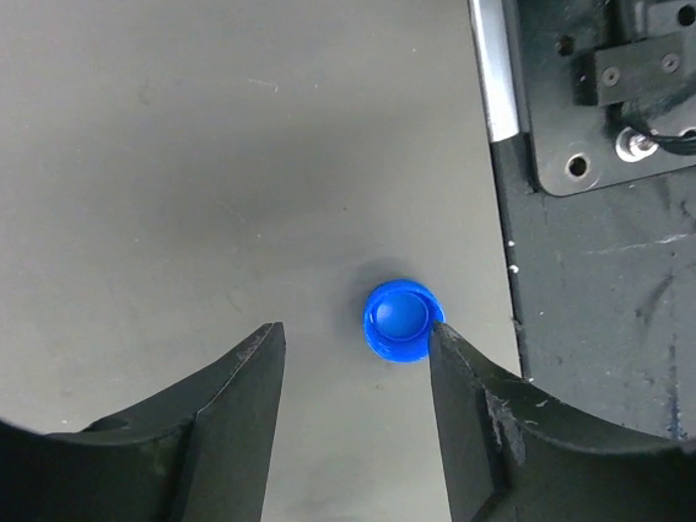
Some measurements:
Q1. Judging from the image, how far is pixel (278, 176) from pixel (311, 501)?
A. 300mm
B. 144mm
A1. B.

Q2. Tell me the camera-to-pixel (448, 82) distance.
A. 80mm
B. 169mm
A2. B.

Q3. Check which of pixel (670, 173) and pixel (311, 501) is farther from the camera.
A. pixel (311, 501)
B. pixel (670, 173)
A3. A.

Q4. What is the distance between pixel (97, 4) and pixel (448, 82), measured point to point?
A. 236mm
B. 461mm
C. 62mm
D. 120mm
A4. D.

